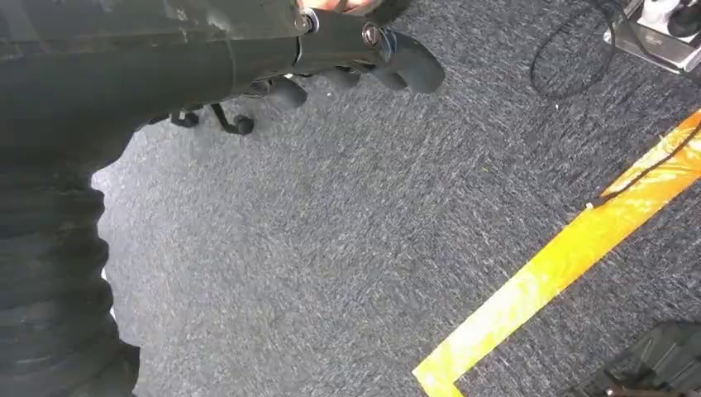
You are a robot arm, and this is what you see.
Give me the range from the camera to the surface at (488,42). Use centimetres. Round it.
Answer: Its depth is about 64 centimeters.
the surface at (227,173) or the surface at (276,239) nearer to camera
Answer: The closer one is the surface at (276,239).
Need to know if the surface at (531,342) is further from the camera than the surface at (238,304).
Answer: no
